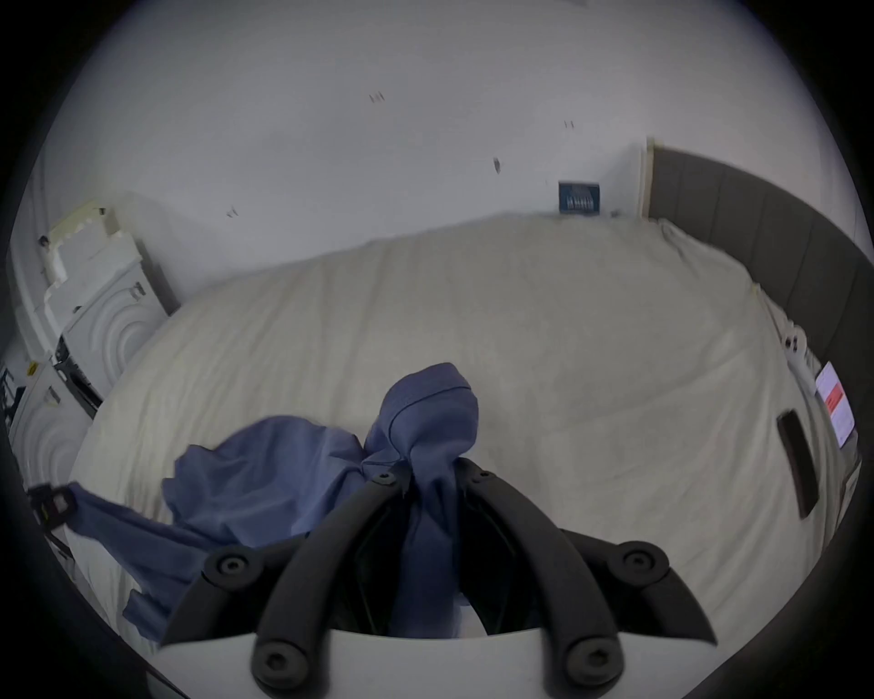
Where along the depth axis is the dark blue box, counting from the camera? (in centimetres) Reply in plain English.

It's about 73.1 cm away.

